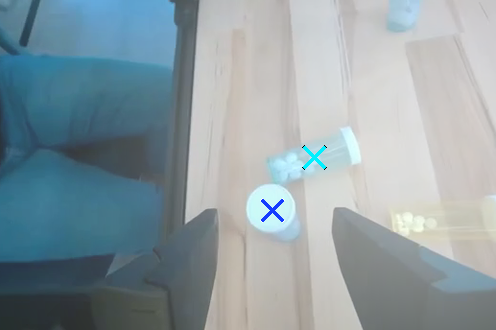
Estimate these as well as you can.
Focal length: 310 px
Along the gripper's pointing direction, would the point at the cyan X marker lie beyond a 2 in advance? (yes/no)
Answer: Yes
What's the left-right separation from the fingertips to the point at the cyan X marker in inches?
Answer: Right by 1.4 in
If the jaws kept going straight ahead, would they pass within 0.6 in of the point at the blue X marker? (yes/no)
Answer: No
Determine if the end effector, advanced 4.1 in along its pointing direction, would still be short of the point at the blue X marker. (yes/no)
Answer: No
